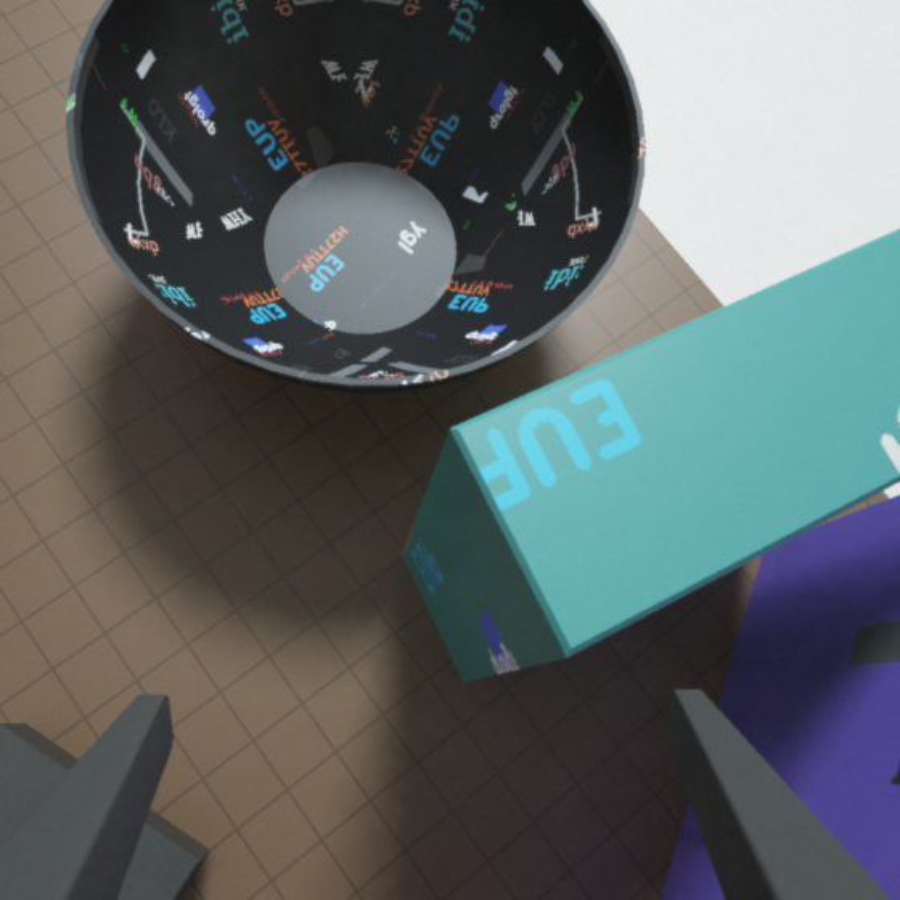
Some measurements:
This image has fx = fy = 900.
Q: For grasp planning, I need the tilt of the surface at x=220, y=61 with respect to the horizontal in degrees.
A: 58
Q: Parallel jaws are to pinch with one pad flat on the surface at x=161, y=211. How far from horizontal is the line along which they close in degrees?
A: 32
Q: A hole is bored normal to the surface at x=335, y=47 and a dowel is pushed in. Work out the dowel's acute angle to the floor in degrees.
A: 36
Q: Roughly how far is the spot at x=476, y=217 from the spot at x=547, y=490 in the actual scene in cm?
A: 13.1
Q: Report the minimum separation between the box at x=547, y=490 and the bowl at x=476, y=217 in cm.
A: 1.8
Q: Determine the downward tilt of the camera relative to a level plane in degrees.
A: 73
